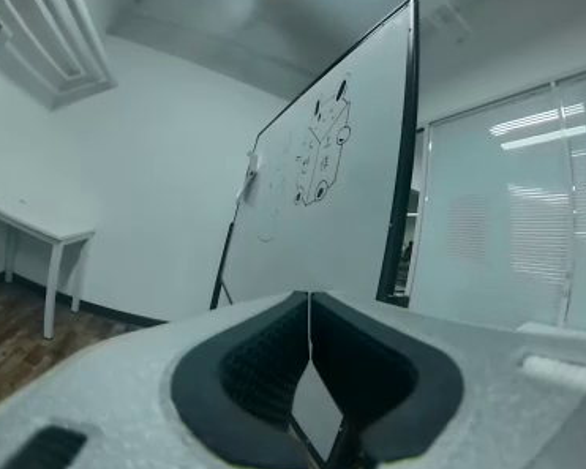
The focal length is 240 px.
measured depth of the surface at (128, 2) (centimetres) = 151
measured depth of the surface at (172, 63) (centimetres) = 184
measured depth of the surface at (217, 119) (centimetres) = 208
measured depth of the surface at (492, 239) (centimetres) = 132
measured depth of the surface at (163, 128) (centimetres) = 190
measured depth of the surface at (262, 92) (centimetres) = 222
